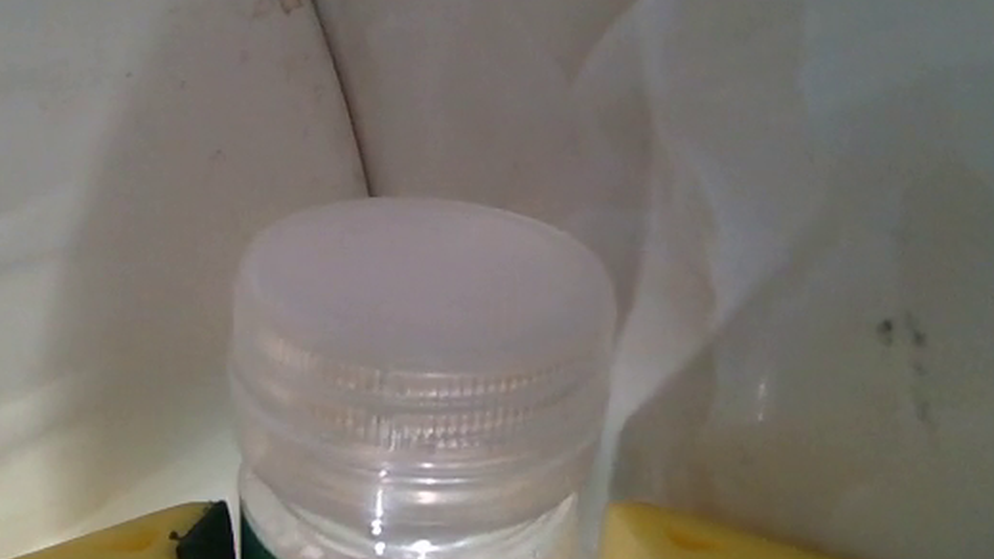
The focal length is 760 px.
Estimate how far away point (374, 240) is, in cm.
9.2
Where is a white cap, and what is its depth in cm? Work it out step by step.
Position in the image: (420, 341)
Edges: (232, 364), (608, 364)
Apparent size = 608 - 232 = 376 px
Physical size ≈ 4.1 cm
Depth = focal length · physical size / apparent size = 760 · 4.1 / 376 = 8.3 cm
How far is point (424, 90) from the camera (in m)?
0.100
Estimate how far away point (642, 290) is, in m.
0.083
